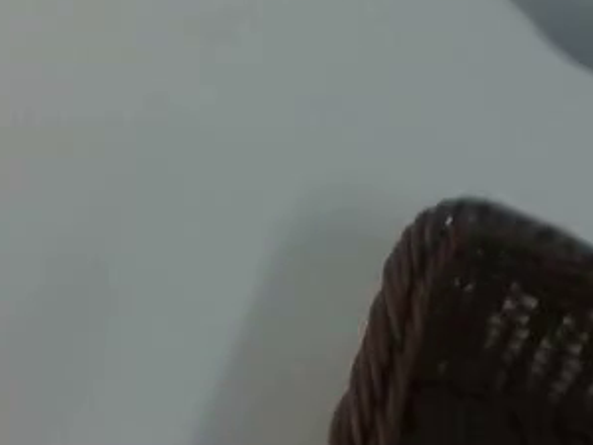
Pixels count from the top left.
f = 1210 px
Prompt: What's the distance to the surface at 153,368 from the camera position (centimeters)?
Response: 40.5 centimeters

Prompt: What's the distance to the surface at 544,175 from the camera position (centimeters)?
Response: 51.9 centimeters

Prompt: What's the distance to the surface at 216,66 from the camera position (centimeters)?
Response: 48.6 centimeters

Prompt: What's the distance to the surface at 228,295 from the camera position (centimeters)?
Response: 43.2 centimeters

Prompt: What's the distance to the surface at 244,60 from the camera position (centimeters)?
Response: 49.3 centimeters

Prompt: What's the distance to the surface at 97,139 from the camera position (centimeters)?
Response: 44.7 centimeters

